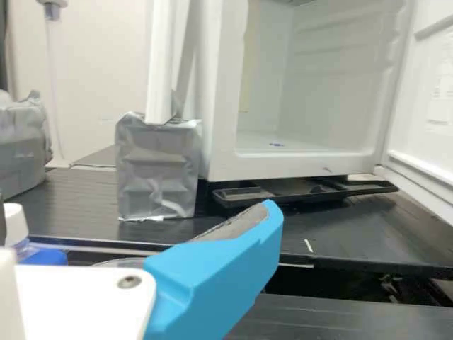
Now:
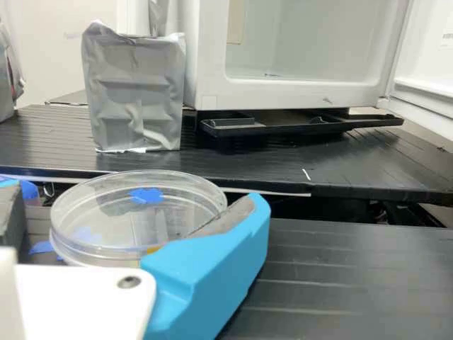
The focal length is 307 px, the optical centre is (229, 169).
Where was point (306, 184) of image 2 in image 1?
[309, 256]
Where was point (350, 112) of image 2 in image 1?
[348, 179]
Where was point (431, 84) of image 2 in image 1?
[419, 162]
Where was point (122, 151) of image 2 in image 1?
[142, 219]
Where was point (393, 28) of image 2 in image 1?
[384, 107]
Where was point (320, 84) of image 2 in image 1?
[320, 156]
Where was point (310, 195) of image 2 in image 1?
[312, 266]
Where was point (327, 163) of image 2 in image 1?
[328, 233]
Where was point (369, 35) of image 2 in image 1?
[363, 110]
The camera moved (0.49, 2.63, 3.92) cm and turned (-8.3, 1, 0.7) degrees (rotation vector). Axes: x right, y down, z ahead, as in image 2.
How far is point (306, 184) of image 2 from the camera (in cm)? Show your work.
In image 1: (309, 256)
Lens distortion: small
Corrected for the turn = (309, 256) rotated by (8.3, -1, -0.7) degrees = (302, 208)
Parallax in y = 208 - 184 = 24 px
Pixels from centre = 208 - 169 = 39 px
Depth = (focal length * move down - pixels from centre * move ahead) / parallax = (307 * 2.63 - 39 * 3.92) / 24 = (807.41 - 152.88) / 24 = 654.53 / 24 = 27.3 cm
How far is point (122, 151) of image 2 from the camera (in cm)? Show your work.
In image 1: (142, 219)
Lens distortion: small
Corrected for the turn = (142, 219) rotated by (8.3, -1, -0.7) degrees = (138, 175)
Parallax in y = 175 - 151 = 24 px
Pixels from centre = 175 - 169 = 6 px
Depth = (focal length * move down - pixels from centre * move ahead) / parallax = (307 * 2.63 - 6 * 3.92) / 24 = (807.41 - 23.52) / 24 = 783.89 / 24 = 32.7 cm
